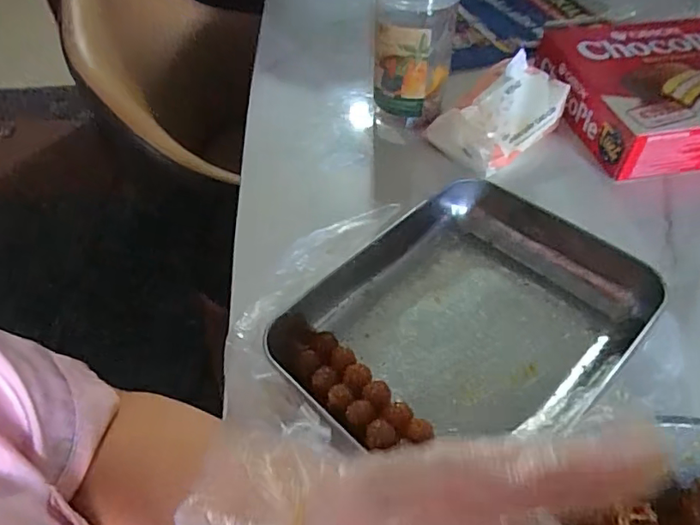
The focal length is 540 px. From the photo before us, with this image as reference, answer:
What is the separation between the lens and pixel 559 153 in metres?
0.587

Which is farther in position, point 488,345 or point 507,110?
point 507,110

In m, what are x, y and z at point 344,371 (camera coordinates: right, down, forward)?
(-0.004, 0.078, 0.382)

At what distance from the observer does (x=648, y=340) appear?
0.365 m

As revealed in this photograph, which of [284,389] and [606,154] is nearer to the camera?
[284,389]

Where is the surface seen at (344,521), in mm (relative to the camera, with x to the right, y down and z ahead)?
(-2, 94, 195)

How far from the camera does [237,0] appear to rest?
1.209 metres

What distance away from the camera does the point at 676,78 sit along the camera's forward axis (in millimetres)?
565

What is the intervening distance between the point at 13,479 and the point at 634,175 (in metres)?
0.571

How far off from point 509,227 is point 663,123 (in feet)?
0.664

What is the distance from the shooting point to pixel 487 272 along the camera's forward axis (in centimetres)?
46.5

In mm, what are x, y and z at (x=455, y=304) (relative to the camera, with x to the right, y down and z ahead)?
(88, 35, 445)

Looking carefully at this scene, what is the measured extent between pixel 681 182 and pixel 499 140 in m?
0.205

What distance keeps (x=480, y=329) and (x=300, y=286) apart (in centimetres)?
15.0

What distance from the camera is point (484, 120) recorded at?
20.81 inches

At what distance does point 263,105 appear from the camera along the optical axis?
66.2 cm

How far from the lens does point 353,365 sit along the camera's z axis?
1.258 ft

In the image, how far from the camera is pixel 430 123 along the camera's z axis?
23.37 inches

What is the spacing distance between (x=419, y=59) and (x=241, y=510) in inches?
18.29

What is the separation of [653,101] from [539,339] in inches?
11.73

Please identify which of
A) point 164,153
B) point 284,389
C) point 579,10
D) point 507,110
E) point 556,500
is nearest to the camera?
point 556,500

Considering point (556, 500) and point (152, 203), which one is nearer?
point (556, 500)

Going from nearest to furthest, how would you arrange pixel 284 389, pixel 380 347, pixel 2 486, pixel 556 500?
pixel 556 500
pixel 2 486
pixel 284 389
pixel 380 347
